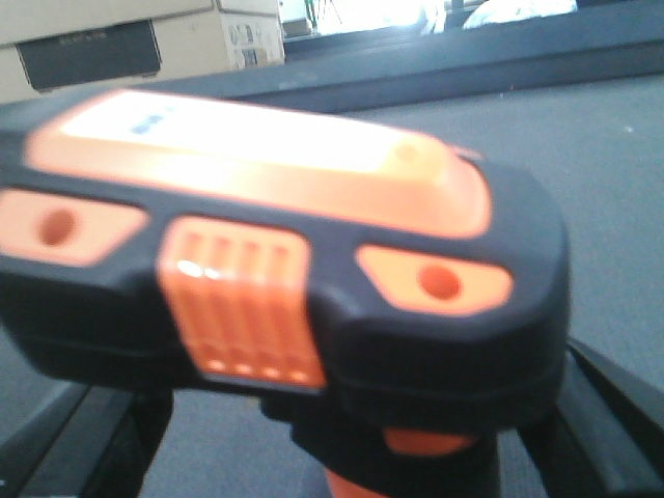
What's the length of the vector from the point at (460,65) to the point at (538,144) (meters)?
0.208 meters.

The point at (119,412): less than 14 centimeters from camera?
Yes.

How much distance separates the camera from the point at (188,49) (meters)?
0.747 meters.

